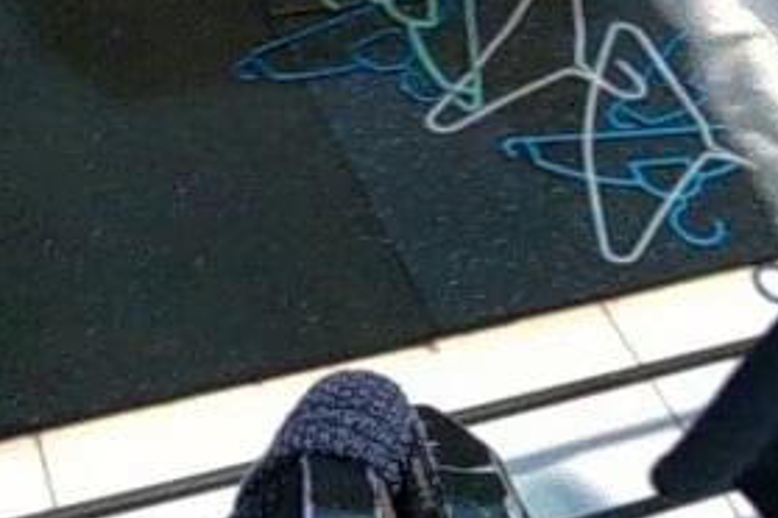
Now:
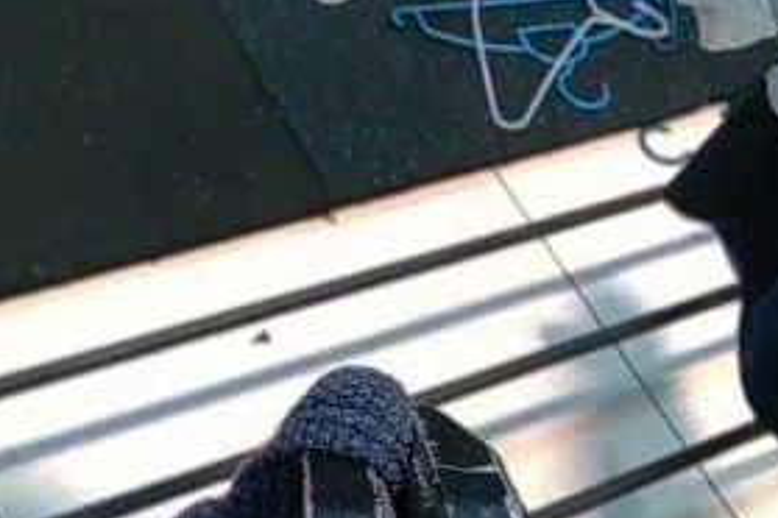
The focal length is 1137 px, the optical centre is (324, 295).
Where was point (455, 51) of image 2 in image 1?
[567, 183]
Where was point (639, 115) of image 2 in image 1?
[754, 253]
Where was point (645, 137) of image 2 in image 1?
[759, 276]
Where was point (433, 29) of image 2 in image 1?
[545, 160]
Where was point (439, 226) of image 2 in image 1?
[544, 360]
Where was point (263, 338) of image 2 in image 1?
hidden
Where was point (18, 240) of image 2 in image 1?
[127, 358]
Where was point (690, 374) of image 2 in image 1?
out of view
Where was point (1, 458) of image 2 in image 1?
out of view
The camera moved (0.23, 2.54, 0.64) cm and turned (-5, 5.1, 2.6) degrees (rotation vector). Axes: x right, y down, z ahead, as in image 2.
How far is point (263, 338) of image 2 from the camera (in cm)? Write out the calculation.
Match in image 1: hidden, so can't triangulate
Depth by eye ≈ 93.6 cm
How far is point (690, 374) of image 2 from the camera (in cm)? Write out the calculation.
Match in image 1: out of view, so can't triangulate
Depth by eye ≈ 101.7 cm
